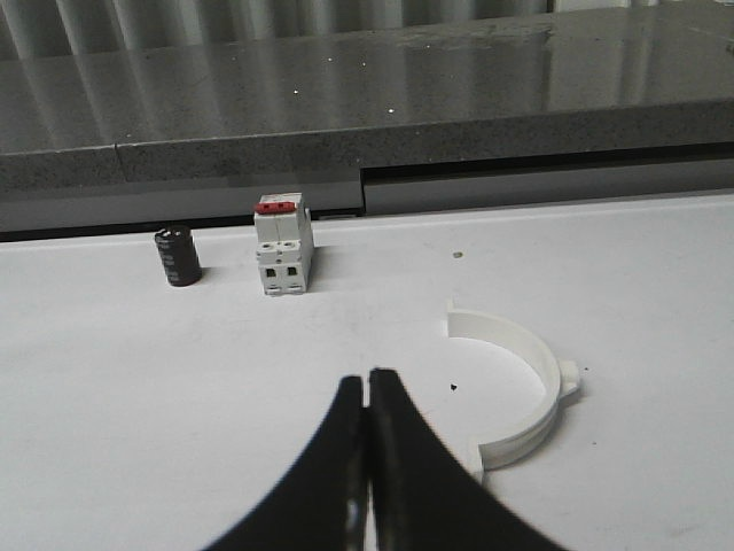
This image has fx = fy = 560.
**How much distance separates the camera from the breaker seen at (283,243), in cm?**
45.4 cm

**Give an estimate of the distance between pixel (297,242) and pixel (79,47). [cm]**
90.6 cm

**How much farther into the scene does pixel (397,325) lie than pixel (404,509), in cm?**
35.2 cm

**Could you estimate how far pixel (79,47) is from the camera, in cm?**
110.2 cm

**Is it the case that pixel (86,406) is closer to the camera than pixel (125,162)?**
yes

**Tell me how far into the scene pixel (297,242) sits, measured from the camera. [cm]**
45.6 cm

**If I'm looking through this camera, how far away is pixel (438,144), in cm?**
52.5 cm

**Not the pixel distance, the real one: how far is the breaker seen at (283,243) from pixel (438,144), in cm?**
17.9 cm

